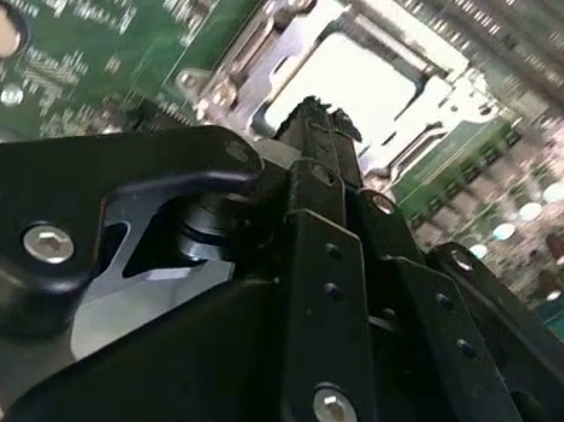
Can you tell how far point x=173, y=323 is from the camera?
[A] 0.128 meters
[B] 0.025 meters
[C] 0.074 meters
[D] 0.043 meters

C

Distance of point x=155, y=196 from the lens?
[A] 0.429 meters
[B] 0.093 meters
[C] 0.200 meters

B

quick check: point x=254, y=159 or point x=51, y=30 closer to cam?
[A] point x=51, y=30
[B] point x=254, y=159

B

From the camera, how far is point x=221, y=174?
[A] 0.072 meters
[B] 0.103 meters

B

Distance of point x=481, y=350 from the lens?
[A] 0.087 meters
[B] 0.281 meters
[C] 0.190 meters
[D] 0.128 meters

A

Determine the distance from point x=63, y=68 to point x=155, y=196.
[A] 0.265 meters
[B] 0.134 meters
[C] 0.188 meters

B

